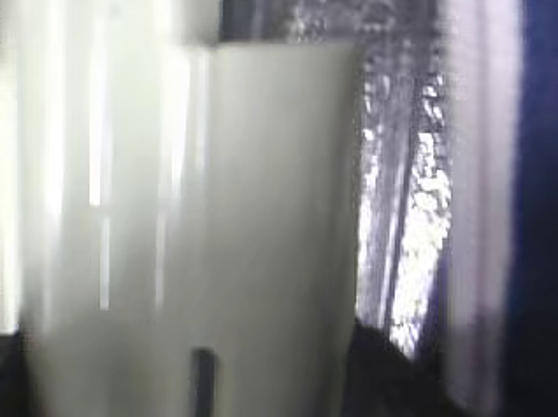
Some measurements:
From the look of it, the point at x=357, y=349 is 10.9 centimetres from the camera.
The point at x=151, y=340 has a depth from the camera of 8.9 centimetres.
Looking through the camera, the point at x=199, y=169 is about 8.4 centimetres away.
The depth of the point at x=321, y=330 is 9.2 centimetres.
From the look of it, the point at x=93, y=382 is 9.4 centimetres from the camera.
The range from the camera to the point at x=216, y=186 is 8.4 centimetres.
Between the point at x=151, y=340 and the point at x=357, y=349, the distance is 3.1 centimetres.
